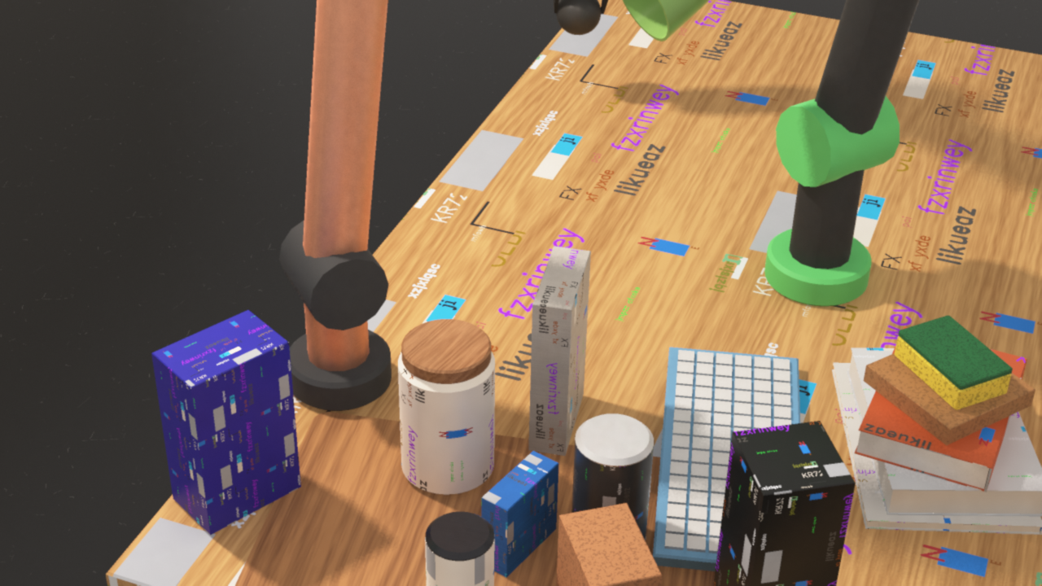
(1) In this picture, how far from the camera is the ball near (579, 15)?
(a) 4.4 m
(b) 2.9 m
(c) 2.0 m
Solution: (c)
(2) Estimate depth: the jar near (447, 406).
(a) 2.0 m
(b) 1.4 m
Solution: (b)
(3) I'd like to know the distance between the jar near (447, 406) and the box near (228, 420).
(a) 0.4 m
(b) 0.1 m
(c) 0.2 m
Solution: (c)
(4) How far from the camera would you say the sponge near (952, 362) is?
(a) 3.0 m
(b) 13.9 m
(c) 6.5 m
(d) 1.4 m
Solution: (d)
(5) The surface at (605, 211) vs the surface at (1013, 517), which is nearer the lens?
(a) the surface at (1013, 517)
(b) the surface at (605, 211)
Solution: (a)
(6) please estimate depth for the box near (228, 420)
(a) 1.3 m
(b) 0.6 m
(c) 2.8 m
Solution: (a)
